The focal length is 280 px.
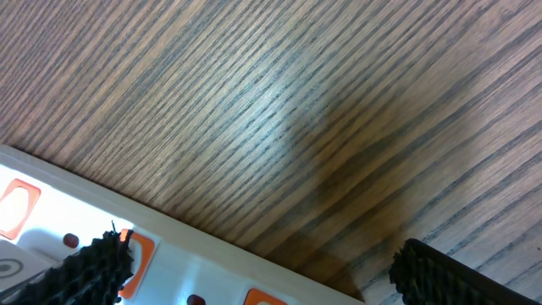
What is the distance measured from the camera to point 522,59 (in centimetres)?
9.1

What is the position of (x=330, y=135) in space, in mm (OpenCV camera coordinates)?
(24, -6, 105)

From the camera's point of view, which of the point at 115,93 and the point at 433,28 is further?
the point at 115,93

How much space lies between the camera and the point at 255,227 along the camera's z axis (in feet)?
0.372

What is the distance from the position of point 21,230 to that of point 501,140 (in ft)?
0.593

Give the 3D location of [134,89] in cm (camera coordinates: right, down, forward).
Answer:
(-5.9, -2.7, 12.0)

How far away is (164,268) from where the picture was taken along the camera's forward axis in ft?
0.324

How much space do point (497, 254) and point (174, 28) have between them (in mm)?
150

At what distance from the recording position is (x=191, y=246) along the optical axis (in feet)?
0.336

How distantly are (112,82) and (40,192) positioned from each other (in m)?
0.054

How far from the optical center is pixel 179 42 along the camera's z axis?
114 mm

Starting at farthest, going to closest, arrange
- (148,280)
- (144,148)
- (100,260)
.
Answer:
(144,148)
(148,280)
(100,260)

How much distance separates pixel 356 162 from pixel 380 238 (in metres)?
0.030

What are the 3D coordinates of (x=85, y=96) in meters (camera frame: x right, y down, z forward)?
(-0.084, -0.025, 0.125)

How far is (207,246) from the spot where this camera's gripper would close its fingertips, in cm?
2.6

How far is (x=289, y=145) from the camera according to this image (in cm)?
10.8

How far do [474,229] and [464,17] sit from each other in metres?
0.074

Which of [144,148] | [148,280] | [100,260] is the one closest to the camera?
[100,260]

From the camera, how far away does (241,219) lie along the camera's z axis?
114mm

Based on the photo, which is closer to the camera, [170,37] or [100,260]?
[100,260]

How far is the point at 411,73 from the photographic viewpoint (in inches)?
3.84

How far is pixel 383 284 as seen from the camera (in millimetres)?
105

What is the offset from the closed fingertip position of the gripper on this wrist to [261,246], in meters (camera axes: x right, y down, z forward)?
(-0.003, 0.004, 0.019)

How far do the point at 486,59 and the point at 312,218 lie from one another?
83 millimetres

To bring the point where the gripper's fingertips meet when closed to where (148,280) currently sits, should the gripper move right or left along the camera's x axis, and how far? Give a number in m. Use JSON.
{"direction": "left", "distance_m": 0.043}

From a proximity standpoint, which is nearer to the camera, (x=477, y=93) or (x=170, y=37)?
(x=477, y=93)

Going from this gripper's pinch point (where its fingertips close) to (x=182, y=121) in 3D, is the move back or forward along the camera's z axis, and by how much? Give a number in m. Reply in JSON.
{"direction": "forward", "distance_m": 0.022}
